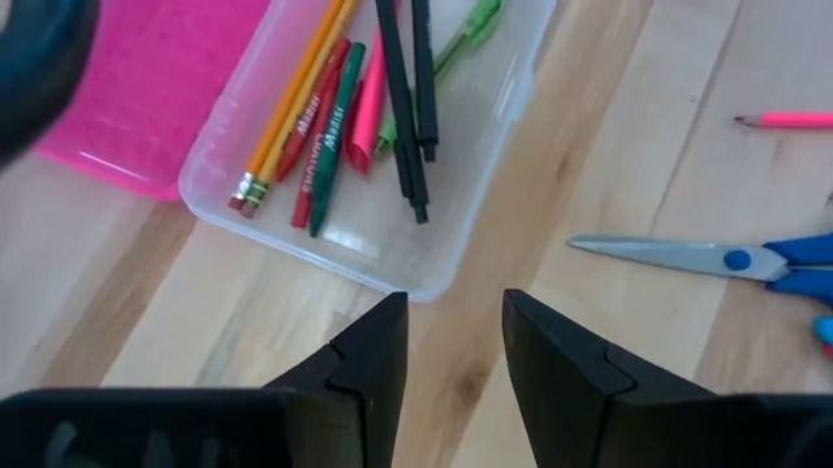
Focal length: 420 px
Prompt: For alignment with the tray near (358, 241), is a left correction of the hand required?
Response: yes

